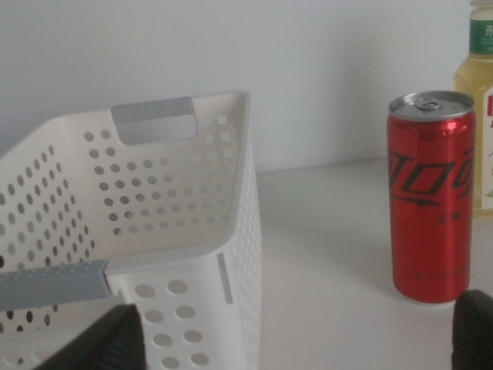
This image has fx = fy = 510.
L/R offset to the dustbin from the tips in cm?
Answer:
Left by 18.5 cm
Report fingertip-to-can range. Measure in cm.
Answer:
22.4 cm
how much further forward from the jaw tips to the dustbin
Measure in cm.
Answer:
35.1 cm
